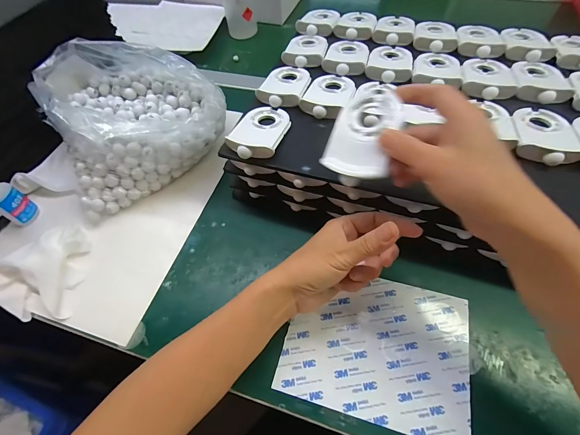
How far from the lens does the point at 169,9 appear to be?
70.5 cm

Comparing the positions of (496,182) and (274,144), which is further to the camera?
(274,144)

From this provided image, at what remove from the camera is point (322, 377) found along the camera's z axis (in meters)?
0.288

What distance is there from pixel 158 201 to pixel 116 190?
5.3cm

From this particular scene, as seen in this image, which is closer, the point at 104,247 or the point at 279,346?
the point at 279,346

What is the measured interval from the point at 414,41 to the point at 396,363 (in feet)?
1.397

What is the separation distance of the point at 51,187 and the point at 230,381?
394mm

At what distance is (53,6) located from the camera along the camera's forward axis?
0.430m

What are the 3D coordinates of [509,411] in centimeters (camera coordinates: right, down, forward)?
(19.3, 17.1, 26.6)

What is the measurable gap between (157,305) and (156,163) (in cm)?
17.9

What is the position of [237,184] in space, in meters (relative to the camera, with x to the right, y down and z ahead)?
(-0.070, -0.044, 0.400)

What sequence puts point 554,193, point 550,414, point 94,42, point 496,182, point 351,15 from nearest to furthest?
point 496,182, point 550,414, point 554,193, point 94,42, point 351,15

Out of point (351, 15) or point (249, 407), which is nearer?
point (249, 407)

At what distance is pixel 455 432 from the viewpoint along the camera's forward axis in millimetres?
258

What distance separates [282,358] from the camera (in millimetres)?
299

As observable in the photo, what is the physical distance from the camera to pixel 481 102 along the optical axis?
361mm

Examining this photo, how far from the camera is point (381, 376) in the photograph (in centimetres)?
28.5

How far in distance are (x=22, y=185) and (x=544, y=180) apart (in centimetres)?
63.9

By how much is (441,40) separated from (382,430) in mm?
479

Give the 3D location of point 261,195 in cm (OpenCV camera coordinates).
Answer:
(-3.8, -2.9, 39.7)

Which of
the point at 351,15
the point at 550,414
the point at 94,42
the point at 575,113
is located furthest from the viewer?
the point at 351,15

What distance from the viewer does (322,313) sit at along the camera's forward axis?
12.66 inches

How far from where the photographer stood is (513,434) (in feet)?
0.846
